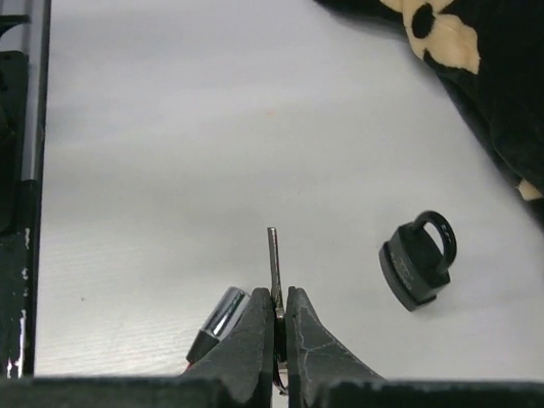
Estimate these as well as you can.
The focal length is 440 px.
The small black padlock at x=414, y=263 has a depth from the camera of 31.2 centimeters.
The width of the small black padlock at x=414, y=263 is 5.3 centimeters.
